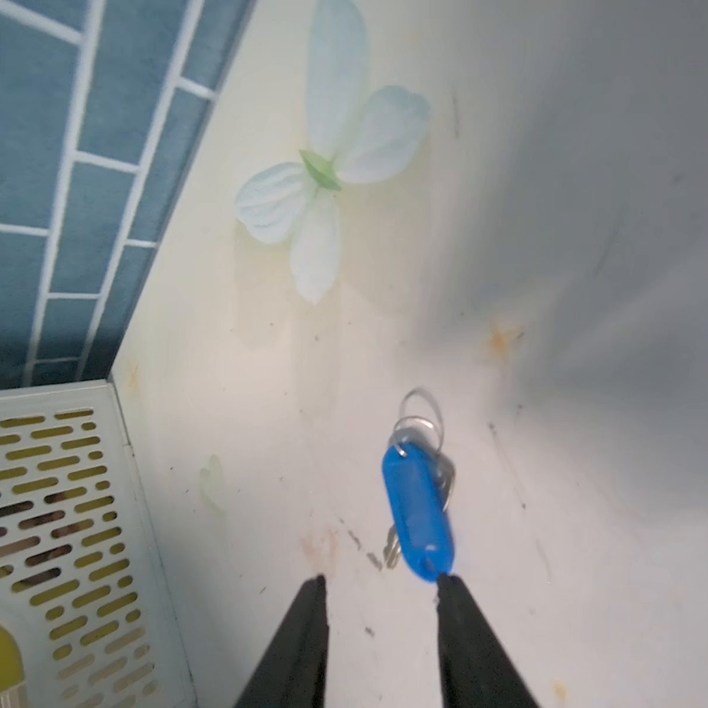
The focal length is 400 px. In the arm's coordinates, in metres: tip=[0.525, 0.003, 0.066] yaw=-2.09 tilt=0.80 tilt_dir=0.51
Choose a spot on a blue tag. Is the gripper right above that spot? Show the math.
Blue tag: at (415, 500)
Where the gripper would land: (479, 517)
Error right in the image ~ -0.022 m
Error up in the image ~ 0.001 m
Image right, in the arm's axes = (cos(yaw), sin(yaw)) = (cos(-2.09), sin(-2.09)) = (-0.496, -0.868)
Image up, in the arm's axes = (-sin(yaw), cos(yaw)) = (0.868, -0.496)
Move = error right * image right + error up * image up = -0.022 * (-0.496, -0.868) + 0.001 * (0.868, -0.496) = (0.012, 0.019) m
Goal = tip + move = (0.525, 0.003) + (0.012, 0.019) = (0.537, 0.022) m
Distance to move = sqrt(0.012**2 + 0.019**2) = 0.022 m
Lined up (within 0.02 m)? 0.022 >= 0.02, so no
